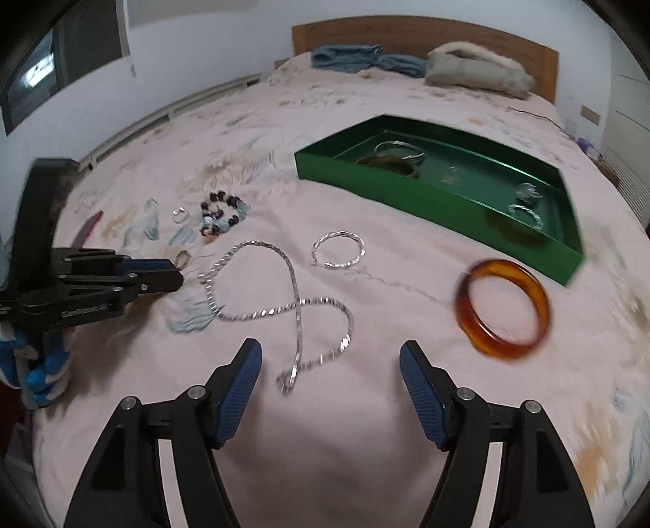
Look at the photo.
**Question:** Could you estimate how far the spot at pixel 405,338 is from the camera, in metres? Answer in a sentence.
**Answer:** The spot at pixel 405,338 lies at roughly 0.137m from the camera.

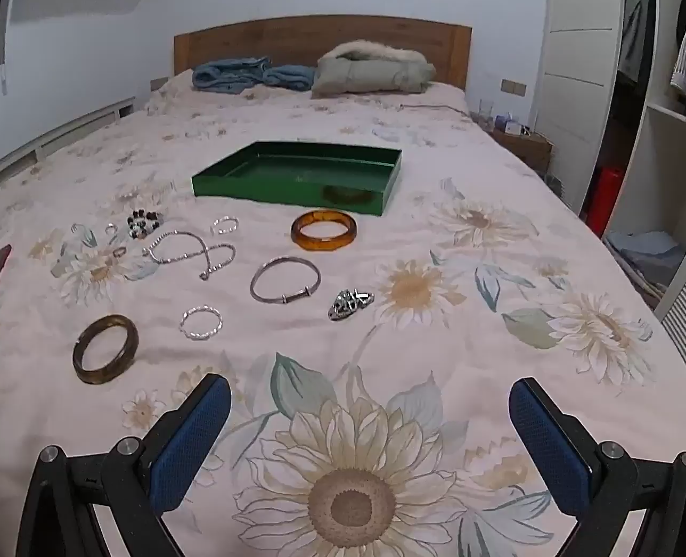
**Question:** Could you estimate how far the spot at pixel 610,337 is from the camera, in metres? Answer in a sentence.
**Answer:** The spot at pixel 610,337 lies at roughly 0.232m from the camera.

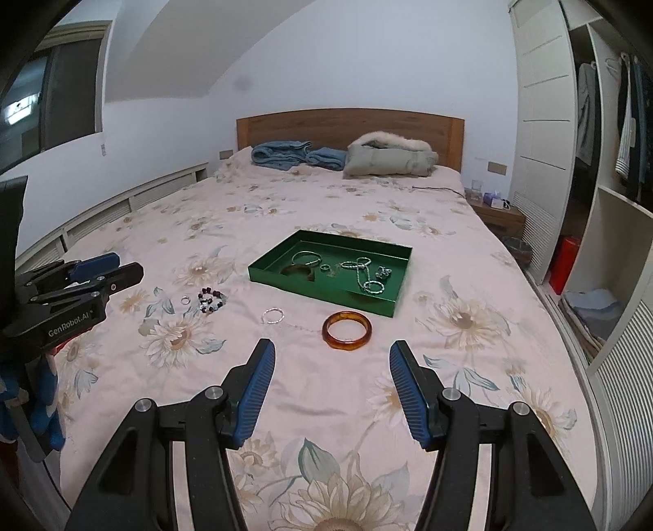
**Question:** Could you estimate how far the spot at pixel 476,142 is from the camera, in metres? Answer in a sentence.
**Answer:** The spot at pixel 476,142 lies at roughly 1.466m from the camera.

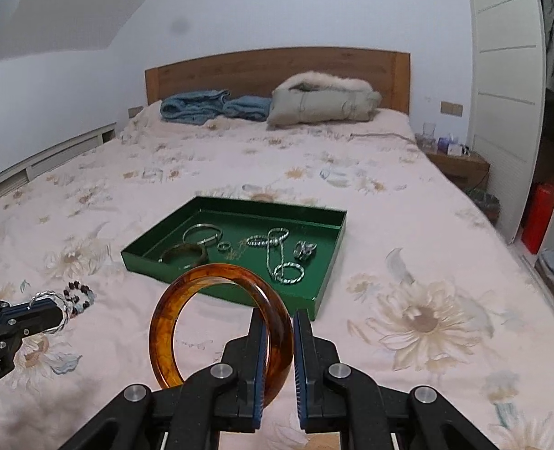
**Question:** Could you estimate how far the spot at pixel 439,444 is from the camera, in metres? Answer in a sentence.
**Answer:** The spot at pixel 439,444 lies at roughly 0.042m from the camera.

